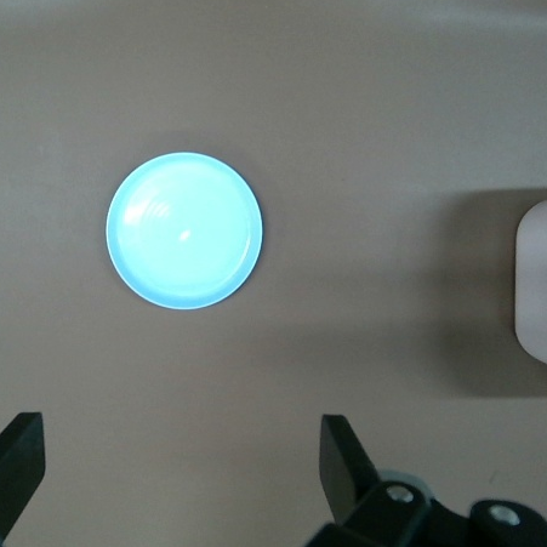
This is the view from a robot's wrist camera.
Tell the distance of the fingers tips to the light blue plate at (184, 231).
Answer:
approximately 417mm
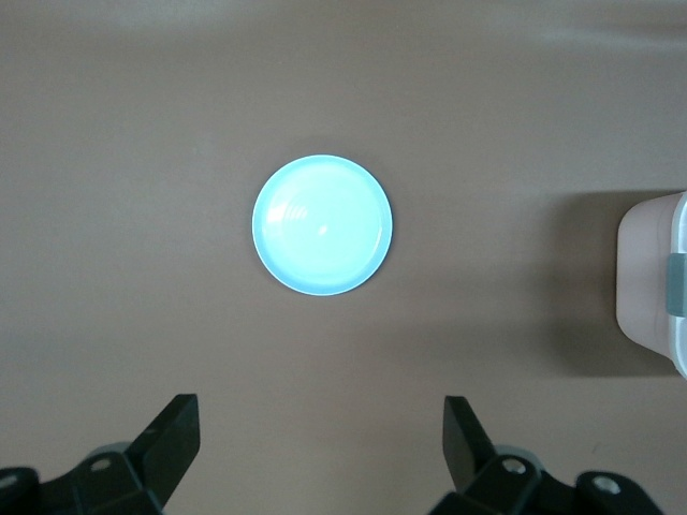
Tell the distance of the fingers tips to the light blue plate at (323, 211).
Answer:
approximately 416mm
